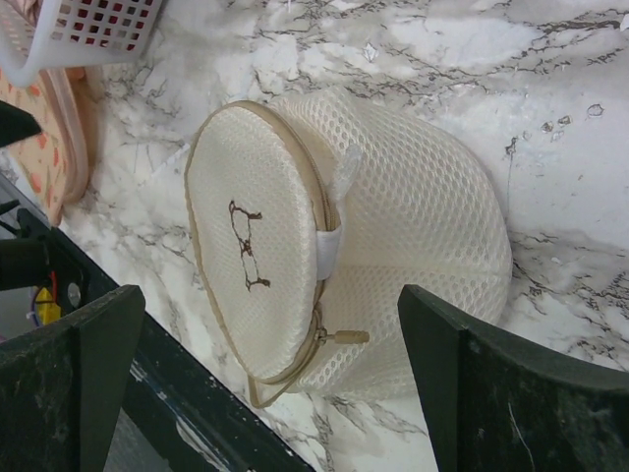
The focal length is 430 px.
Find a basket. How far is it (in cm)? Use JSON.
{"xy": [89, 31], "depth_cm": 31.2}
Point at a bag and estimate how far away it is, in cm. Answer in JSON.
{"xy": [344, 206], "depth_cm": 19.8}
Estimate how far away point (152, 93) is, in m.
0.387
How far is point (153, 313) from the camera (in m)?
0.414
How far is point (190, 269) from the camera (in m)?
0.374
